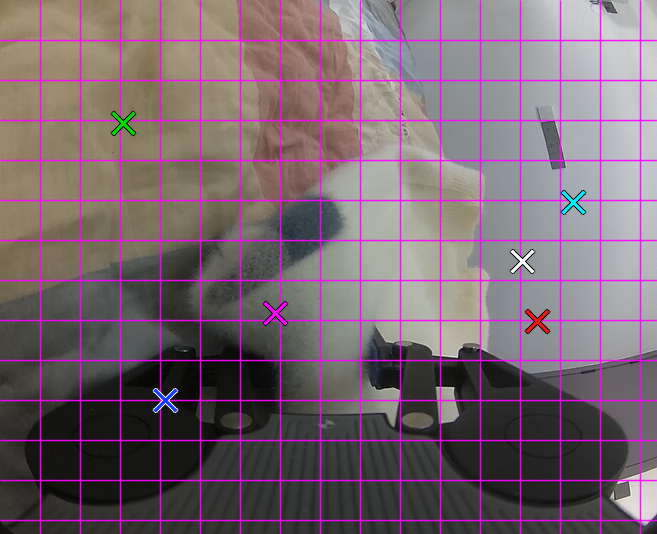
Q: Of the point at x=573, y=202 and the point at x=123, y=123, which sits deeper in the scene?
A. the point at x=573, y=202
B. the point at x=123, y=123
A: A
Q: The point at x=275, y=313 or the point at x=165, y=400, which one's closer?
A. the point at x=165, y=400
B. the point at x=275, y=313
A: A
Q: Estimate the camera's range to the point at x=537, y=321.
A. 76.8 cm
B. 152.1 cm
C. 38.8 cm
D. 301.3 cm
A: B
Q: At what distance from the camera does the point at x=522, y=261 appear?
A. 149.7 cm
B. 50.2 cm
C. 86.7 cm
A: A
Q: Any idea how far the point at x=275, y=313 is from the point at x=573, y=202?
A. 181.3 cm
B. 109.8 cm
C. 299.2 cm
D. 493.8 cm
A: A
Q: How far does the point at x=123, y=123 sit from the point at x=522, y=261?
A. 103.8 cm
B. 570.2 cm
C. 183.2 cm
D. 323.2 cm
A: C
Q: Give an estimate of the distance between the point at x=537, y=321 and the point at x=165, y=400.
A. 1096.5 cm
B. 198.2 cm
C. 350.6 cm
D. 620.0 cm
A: B
